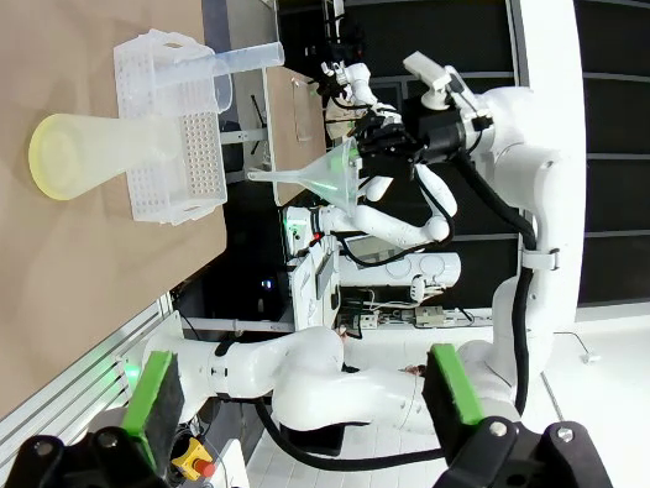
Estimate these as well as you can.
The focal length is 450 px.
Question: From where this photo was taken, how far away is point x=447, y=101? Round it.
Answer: About 2 feet

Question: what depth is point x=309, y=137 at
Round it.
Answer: About 8 feet

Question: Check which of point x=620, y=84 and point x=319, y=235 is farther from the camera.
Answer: Point x=620, y=84

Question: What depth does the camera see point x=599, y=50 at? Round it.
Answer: About 13 feet

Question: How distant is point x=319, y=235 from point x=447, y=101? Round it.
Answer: About 5 feet

